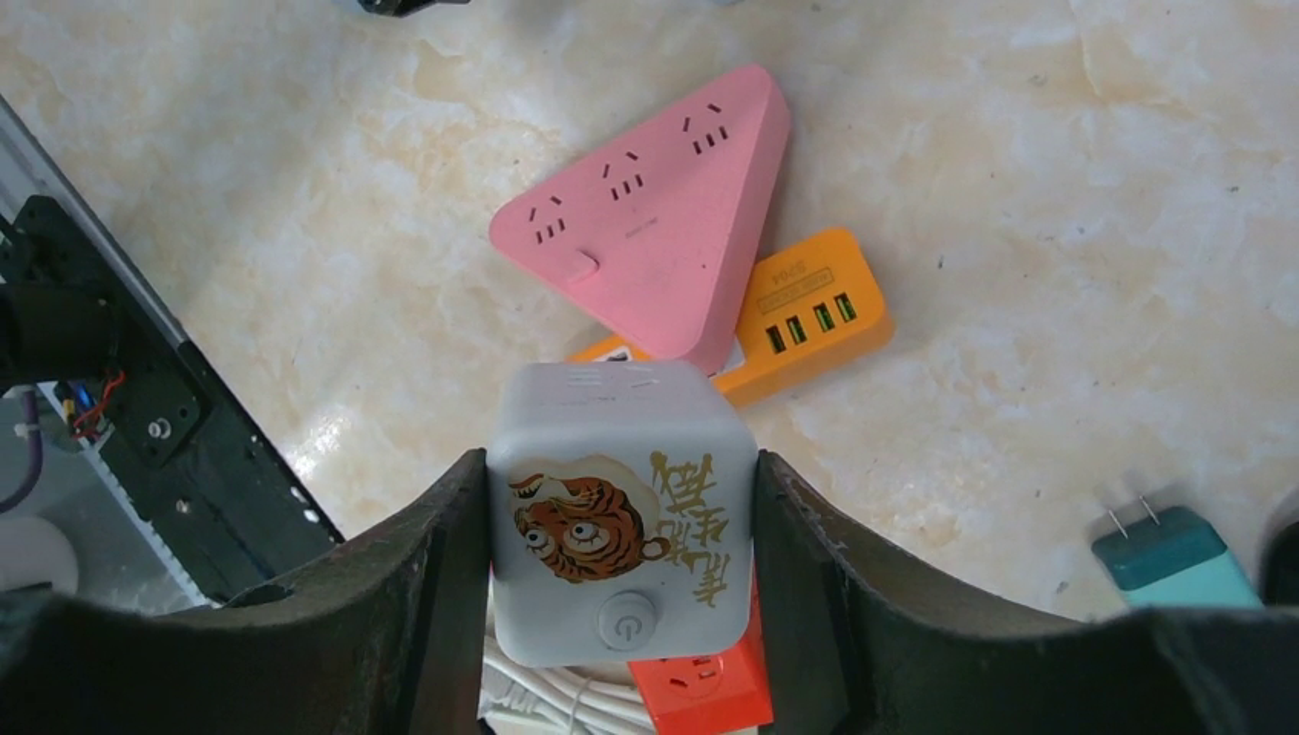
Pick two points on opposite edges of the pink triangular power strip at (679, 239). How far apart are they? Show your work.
Actual span ~ 10.4 cm
Endpoints: (619, 138), (733, 330)
Span in the image = sqrt((733 - 619)**2 + (330 - 138)**2) = 223 px
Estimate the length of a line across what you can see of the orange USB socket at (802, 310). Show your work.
Actual span ~ 6.3 cm
Endpoints: (737, 340), (874, 279)
Span in the image = sqrt((874 - 737)**2 + (340 - 279)**2) = 150 px
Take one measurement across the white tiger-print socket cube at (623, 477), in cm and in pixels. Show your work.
Actual span ~ 6.8 cm
Endpoints: (618, 364), (632, 659)
Span in the image = sqrt((632 - 618)**2 + (659 - 364)**2) = 295 px
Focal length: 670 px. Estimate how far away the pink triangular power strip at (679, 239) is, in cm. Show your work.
Distance from the camera = focal length * actual span / span in the image = 670 * 10.4 / 223 = 31.2 cm
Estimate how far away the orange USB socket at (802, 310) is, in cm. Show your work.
Distance from the camera = focal length * actual span / span in the image = 670 * 6.3 / 150 = 28.1 cm
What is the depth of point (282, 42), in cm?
38.6
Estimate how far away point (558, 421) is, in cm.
13.2
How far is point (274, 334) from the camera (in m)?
0.411
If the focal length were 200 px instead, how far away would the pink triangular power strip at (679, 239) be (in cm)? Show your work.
Distance from the camera = focal length * actual span / span in the image = 200 * 10.4 / 223 = 9.3 cm
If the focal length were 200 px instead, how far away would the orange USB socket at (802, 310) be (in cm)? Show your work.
Distance from the camera = focal length * actual span / span in the image = 200 * 6.3 / 150 = 8.4 cm
